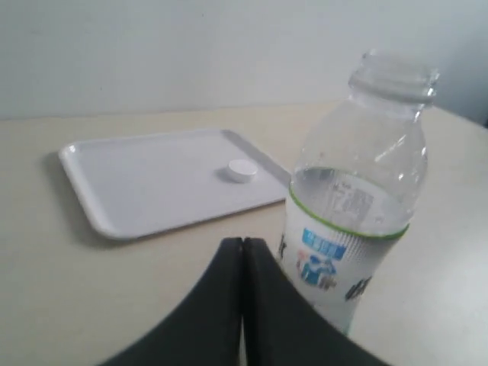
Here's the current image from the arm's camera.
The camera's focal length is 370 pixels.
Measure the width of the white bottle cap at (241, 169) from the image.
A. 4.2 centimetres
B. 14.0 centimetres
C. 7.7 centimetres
A

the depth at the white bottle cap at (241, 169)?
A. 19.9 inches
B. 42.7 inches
A

